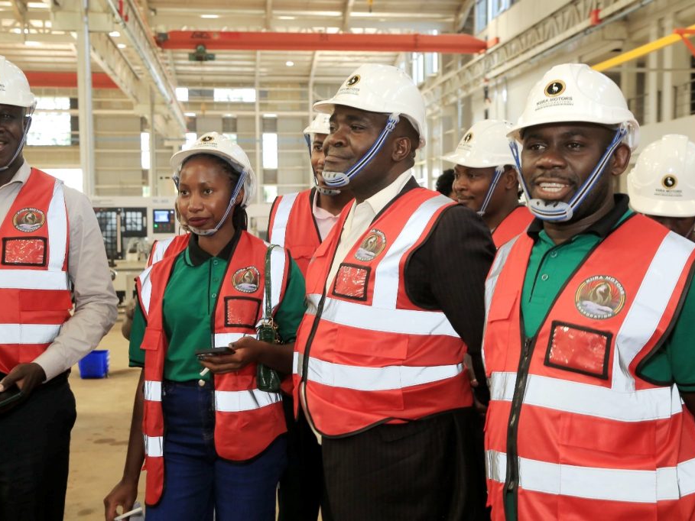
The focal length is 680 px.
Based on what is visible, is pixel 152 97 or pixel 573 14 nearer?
pixel 573 14

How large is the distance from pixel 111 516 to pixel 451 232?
1.46m

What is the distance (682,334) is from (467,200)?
2.18 m

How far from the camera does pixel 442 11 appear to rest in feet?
60.6

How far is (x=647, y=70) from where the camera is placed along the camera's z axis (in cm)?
968

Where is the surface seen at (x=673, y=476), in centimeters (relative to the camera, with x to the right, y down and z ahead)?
(69, 46, 144)

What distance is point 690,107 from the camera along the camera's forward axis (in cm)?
1057

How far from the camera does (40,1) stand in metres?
14.9

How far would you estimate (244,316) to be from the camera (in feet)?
7.37

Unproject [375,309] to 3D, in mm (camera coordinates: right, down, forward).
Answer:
(74, 133, 1837)

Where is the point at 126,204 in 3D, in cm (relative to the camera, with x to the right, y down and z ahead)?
(-339, -86, 1055)

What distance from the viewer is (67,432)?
8.21 feet

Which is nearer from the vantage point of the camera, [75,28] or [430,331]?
[430,331]

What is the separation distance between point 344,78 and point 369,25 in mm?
8129

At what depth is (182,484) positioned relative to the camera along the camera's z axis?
2.14 metres

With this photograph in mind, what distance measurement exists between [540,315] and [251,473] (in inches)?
43.3

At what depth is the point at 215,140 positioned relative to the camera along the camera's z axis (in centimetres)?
242

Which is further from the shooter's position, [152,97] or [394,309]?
[152,97]

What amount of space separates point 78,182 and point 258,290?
2557 centimetres

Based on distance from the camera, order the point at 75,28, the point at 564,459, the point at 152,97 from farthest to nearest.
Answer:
the point at 152,97
the point at 75,28
the point at 564,459

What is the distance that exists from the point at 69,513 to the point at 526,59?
1222 centimetres

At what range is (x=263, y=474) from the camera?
86.4 inches

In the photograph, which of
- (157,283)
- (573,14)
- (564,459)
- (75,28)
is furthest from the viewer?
(573,14)
